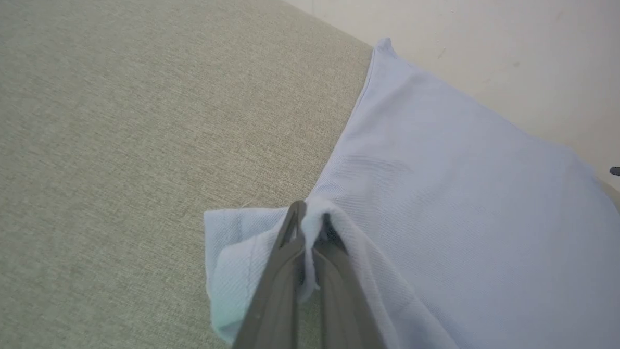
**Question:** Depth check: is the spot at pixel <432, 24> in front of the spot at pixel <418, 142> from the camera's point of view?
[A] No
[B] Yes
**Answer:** A

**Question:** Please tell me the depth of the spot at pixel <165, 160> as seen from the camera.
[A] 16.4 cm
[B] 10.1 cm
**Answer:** A

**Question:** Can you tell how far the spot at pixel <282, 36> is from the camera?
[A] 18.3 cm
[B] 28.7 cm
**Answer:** B

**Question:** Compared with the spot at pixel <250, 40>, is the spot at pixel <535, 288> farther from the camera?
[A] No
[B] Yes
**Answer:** A

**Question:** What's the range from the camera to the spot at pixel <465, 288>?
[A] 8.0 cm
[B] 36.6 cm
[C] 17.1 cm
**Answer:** C

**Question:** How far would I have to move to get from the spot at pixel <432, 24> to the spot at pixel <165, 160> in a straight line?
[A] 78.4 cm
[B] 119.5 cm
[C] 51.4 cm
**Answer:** C

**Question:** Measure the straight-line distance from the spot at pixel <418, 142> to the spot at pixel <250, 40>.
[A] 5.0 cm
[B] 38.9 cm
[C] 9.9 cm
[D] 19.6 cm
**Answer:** D

